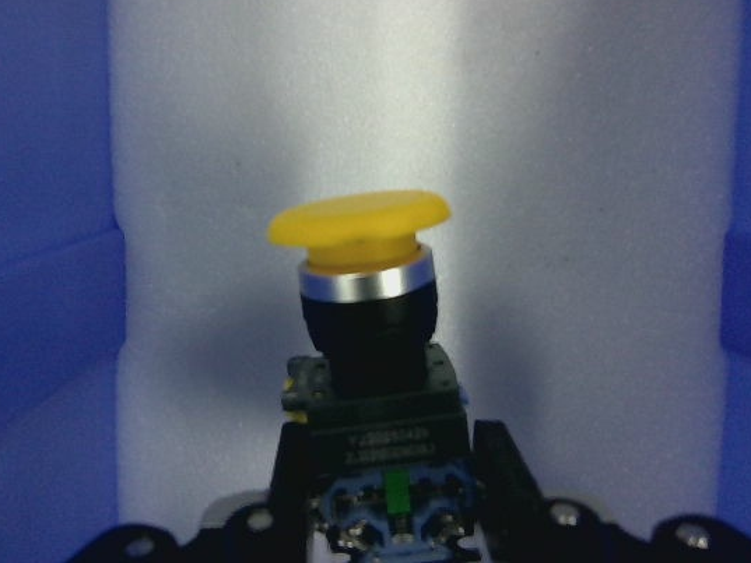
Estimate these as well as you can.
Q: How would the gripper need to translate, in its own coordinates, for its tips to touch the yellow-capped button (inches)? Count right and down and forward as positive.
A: [-0.4, -2.3, -0.5]
